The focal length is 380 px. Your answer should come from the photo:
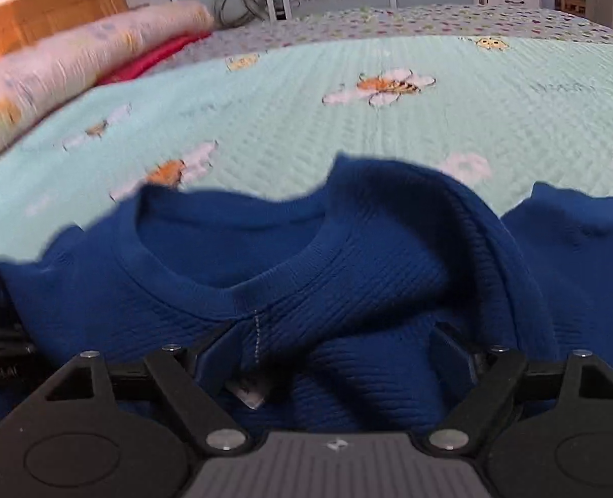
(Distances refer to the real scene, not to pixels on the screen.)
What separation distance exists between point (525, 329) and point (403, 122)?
33.7 centimetres

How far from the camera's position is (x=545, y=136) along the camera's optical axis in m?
0.329

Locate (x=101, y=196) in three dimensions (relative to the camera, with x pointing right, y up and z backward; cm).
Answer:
(-25.6, 6.3, -42.0)

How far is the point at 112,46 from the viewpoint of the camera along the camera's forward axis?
0.976 metres

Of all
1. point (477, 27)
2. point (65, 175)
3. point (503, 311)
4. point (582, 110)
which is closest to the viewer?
point (503, 311)

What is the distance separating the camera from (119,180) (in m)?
0.444

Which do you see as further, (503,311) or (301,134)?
(301,134)

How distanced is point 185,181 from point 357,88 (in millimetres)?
291

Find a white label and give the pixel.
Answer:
[250, 390]

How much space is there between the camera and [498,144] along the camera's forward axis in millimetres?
332

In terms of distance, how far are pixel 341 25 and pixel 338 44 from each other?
355 millimetres

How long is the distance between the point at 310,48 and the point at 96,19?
128.8 cm

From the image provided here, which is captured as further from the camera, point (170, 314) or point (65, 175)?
point (65, 175)

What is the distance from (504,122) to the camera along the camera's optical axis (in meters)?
0.366

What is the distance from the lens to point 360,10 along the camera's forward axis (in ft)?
4.131

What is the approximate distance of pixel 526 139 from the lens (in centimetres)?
33.0

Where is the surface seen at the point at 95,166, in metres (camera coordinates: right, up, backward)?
(-0.324, 0.123, -0.504)

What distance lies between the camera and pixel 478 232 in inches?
4.99

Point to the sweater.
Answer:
(338, 274)
